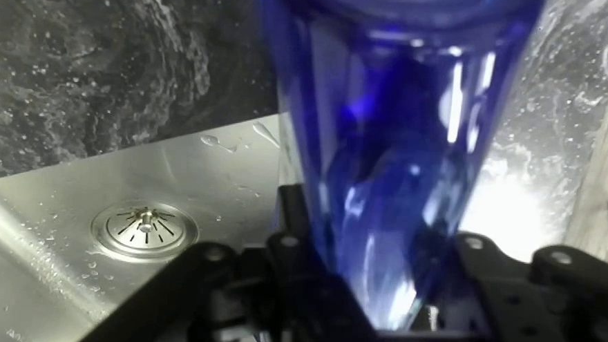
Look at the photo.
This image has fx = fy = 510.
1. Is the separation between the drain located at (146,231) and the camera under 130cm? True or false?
true
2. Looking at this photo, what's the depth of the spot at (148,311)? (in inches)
3.8in
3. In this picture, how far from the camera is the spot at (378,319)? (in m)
0.151m
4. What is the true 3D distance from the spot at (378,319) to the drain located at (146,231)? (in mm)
435mm
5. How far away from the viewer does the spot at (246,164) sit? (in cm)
46.5cm
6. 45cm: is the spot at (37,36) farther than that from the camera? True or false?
false
